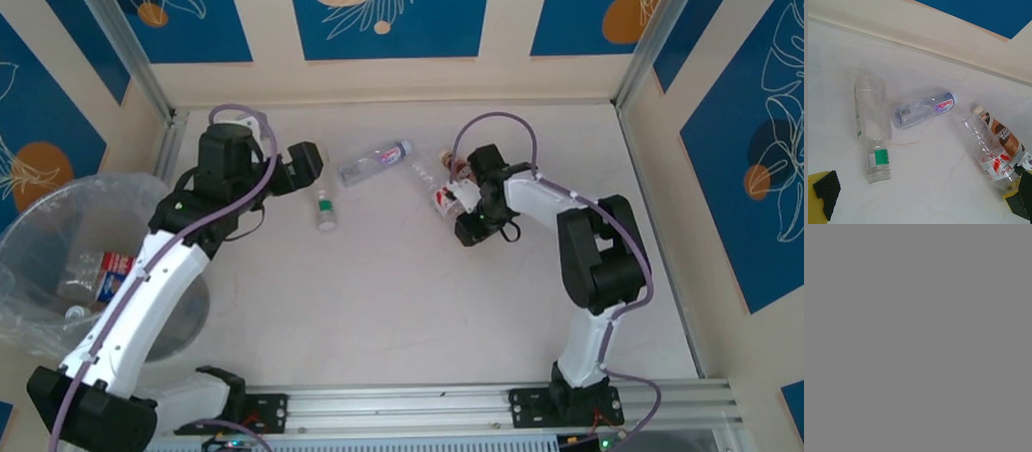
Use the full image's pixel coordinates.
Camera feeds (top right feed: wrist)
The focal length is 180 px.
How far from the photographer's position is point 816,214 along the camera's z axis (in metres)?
0.079

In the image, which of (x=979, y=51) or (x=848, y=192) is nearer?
(x=848, y=192)

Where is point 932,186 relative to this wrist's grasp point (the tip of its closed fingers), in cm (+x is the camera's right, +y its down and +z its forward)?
(2.3, 12.5, 29.7)

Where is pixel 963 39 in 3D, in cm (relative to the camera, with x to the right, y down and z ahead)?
(13.1, -22.0, 55.1)

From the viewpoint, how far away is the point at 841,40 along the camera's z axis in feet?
1.515

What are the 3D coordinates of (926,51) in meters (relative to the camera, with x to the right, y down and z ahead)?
(0.020, -0.190, 0.575)

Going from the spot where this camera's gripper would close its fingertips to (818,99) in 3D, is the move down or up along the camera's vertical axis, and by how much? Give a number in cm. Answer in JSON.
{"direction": "up", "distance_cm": 6.0}

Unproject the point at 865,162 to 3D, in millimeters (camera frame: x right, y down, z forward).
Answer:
(-106, 99, 360)

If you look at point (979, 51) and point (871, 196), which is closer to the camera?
point (871, 196)

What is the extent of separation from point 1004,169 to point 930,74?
0.316m

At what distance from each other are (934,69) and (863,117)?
291 millimetres

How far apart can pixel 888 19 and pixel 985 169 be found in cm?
45.5

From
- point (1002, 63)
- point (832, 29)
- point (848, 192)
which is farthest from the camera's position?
point (1002, 63)

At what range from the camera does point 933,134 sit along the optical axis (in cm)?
44.7

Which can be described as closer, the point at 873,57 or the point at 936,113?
the point at 936,113

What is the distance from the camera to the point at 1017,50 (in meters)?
0.595

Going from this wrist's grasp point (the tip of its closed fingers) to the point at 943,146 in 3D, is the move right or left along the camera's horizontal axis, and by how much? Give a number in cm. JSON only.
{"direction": "right", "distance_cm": 5.3}

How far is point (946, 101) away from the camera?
1.440ft

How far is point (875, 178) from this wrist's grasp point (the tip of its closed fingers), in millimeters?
252

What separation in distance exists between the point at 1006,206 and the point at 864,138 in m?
0.375

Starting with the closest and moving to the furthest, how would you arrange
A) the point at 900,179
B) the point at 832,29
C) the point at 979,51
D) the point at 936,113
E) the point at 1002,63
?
the point at 900,179 < the point at 936,113 < the point at 832,29 < the point at 979,51 < the point at 1002,63

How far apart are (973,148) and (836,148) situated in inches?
12.40

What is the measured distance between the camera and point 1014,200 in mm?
385

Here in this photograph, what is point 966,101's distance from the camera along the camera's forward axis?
54.2 centimetres

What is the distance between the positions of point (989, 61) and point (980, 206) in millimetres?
468

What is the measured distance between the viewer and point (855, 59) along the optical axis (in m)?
0.454

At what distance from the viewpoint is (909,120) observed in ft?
1.333
